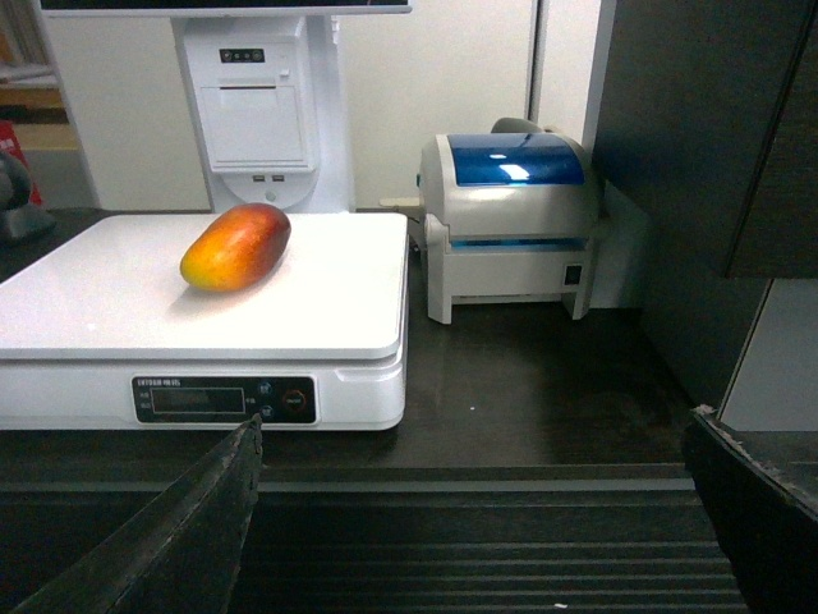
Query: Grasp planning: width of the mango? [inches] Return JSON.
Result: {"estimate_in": 2.4}
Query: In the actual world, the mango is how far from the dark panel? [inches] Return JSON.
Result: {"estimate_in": 12.9}
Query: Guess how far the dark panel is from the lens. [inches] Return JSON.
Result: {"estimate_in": 12.0}
